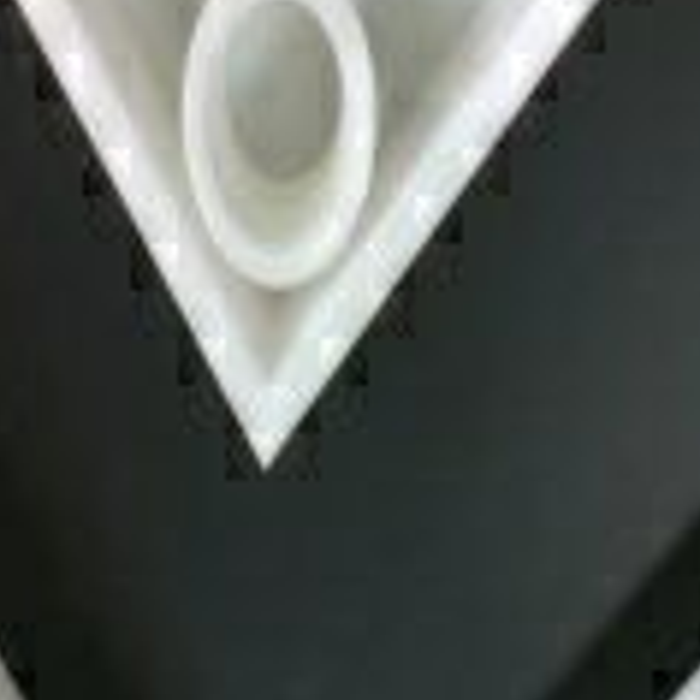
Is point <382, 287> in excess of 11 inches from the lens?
No
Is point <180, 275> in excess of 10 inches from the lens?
No
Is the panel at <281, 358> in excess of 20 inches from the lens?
No
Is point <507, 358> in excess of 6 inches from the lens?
Yes
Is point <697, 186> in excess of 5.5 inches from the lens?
Yes
